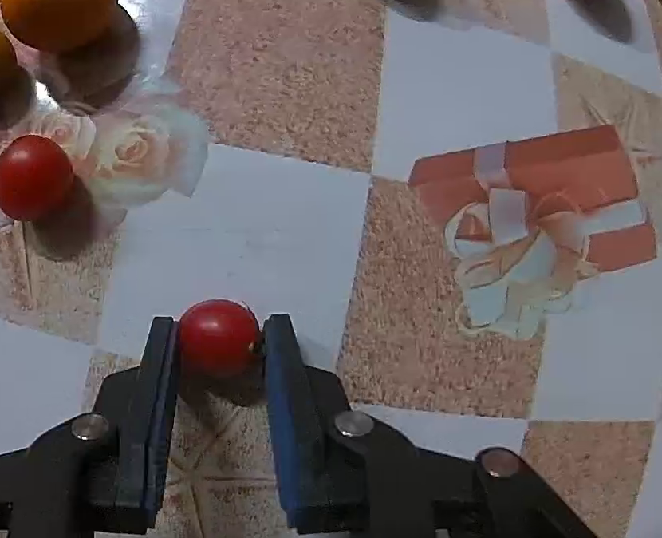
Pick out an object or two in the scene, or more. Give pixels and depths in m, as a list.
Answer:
- round red tomato (218, 338): 0.113 m

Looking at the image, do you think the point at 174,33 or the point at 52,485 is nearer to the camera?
the point at 52,485

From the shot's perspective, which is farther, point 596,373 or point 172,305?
point 596,373

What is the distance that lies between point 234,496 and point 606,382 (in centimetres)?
12.6

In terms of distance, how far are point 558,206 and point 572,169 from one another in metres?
0.015

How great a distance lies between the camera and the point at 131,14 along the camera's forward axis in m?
0.133

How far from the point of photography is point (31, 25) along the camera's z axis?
0.343 ft

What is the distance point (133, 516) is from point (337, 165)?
106mm

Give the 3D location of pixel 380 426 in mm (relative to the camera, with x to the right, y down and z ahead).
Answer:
(10, 28, 84)

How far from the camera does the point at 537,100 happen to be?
0.507 ft

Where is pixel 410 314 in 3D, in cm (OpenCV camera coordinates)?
(2.3, 1.3, 13.9)

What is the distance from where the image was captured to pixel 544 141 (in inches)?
6.03

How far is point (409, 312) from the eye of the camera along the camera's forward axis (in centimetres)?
13.9

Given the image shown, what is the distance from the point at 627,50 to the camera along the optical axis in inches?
6.59

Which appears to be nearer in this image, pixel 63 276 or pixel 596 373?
pixel 63 276

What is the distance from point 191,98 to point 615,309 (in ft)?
0.518

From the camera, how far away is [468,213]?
145mm

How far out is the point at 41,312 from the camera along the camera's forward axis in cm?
12.1
